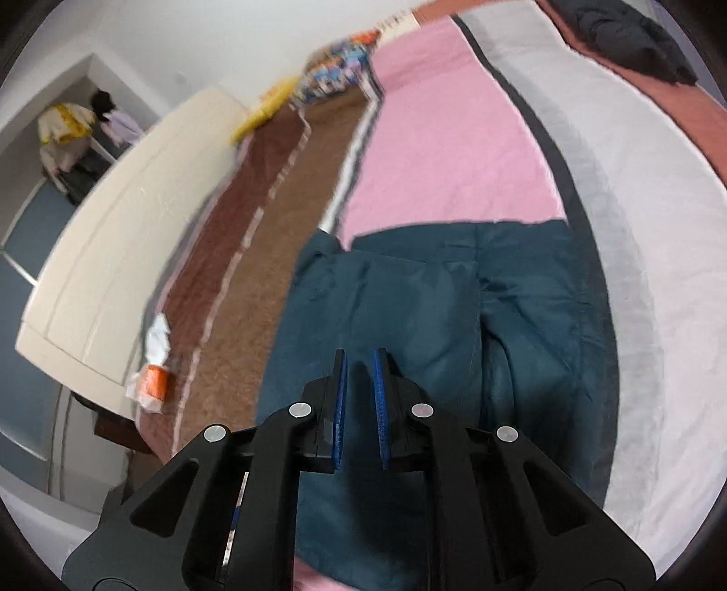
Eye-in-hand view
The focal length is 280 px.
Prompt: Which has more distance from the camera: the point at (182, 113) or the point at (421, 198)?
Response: the point at (182, 113)

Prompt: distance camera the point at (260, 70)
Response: 43.4 in

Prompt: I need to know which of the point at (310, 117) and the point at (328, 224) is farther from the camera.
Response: the point at (310, 117)

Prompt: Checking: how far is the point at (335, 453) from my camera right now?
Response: 2.6 in

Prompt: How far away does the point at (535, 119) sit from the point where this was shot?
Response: 13.1 in

